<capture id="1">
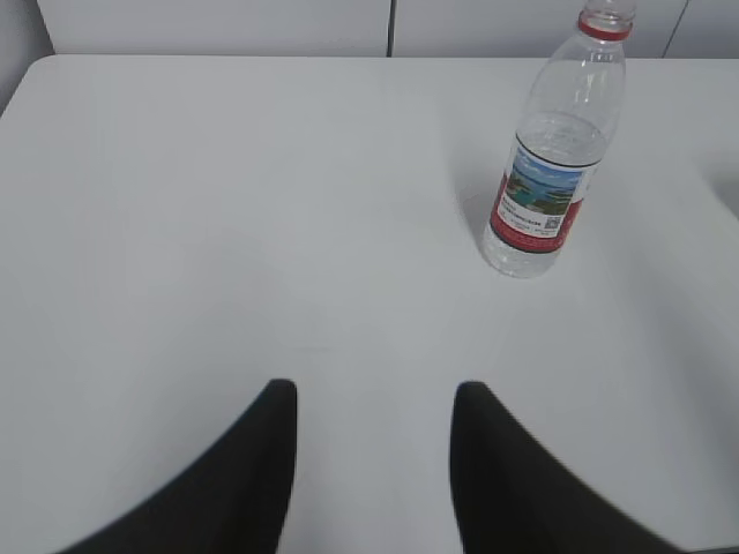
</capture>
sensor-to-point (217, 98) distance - 24.5 in.
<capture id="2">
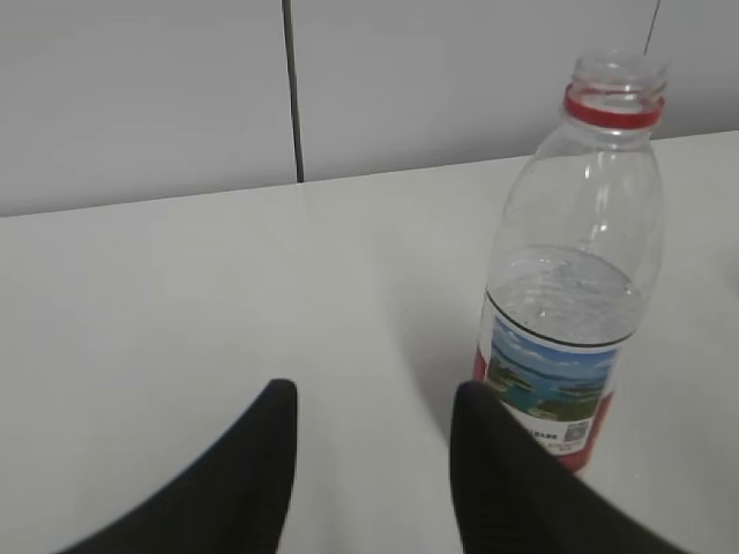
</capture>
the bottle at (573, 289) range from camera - 8.3 in.
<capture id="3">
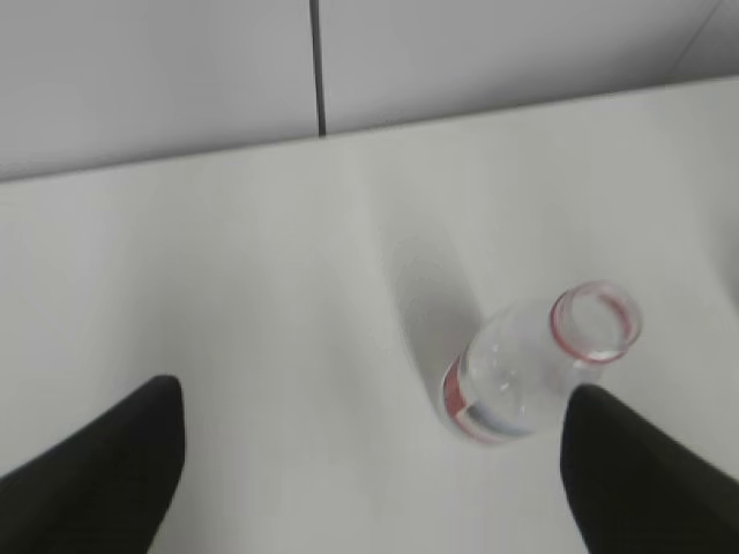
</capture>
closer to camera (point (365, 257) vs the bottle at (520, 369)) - The bottle at (520, 369).
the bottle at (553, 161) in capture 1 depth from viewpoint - 14.9 in.
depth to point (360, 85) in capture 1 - 25.8 in.
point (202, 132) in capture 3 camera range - 19.8 in.
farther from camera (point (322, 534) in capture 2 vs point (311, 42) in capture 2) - Point (311, 42) in capture 2.
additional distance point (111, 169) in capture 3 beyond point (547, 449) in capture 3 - 3.2 in.
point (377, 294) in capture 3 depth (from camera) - 17.5 in.
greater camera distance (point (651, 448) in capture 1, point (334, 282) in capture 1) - Point (334, 282) in capture 1.
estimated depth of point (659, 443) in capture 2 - 12.5 in.
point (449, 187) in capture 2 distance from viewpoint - 21.9 in.
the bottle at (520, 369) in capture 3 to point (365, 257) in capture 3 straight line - 8.1 in.
